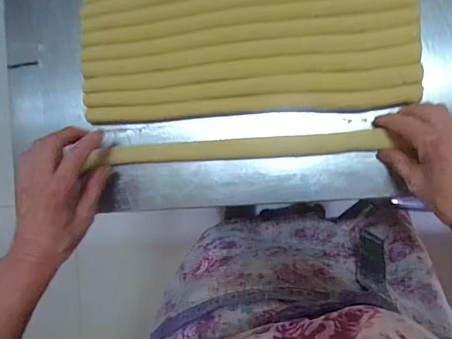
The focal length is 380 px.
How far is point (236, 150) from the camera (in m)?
0.415
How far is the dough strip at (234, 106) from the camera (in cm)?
41.8
